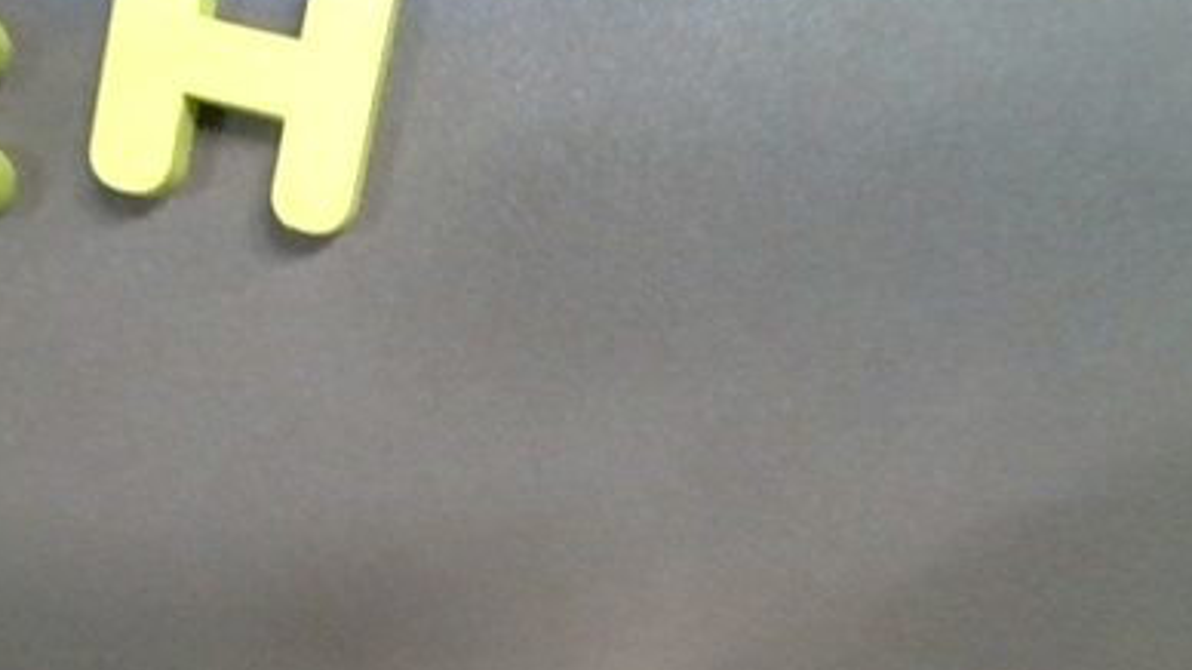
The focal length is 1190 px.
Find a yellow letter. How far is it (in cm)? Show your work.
Position in the image: (176, 56)
Opposite edges: (107, 36), (378, 91)
Apparent size = √((378 - 107)² + (91 - 36)²) = 277 px
Real size ≈ 3.0 cm
Depth = focal length × real size / apparent size = 1190 × 3.0 / 277 = 12.9 cm
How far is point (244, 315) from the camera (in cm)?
14.3
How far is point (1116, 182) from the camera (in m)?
0.145
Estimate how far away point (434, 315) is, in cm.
14.5
